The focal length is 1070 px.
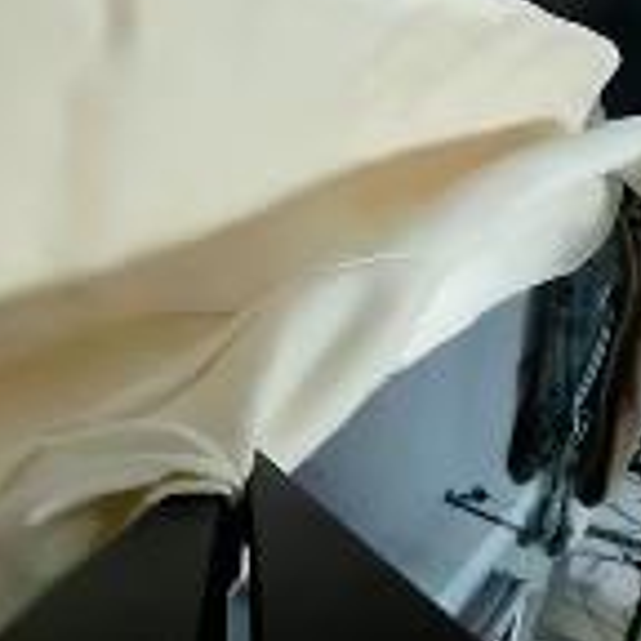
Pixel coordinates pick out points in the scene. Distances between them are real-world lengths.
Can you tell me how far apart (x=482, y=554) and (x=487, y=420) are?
0.453 feet

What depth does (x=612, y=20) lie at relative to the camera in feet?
2.459

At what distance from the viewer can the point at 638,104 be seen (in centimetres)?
90.9

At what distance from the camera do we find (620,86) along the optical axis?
32.90 inches

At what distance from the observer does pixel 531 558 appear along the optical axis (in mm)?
1033

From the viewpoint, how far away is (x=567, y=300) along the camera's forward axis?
85.7 centimetres

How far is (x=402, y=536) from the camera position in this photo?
64.9 centimetres

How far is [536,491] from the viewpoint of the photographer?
3.187ft

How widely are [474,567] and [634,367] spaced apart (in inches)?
9.92

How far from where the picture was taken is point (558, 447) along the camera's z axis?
98.8 cm

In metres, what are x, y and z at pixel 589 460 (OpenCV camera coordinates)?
(0.245, 0.128, 0.999)

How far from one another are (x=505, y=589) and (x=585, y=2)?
1.660ft

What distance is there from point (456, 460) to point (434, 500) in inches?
1.32

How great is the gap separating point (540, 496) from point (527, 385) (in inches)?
7.79

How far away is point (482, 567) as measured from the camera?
850 millimetres

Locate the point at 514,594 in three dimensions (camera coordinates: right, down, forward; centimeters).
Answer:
(16.8, 23.9, 94.4)

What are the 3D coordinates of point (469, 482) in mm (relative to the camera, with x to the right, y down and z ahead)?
(104, 114, 756)
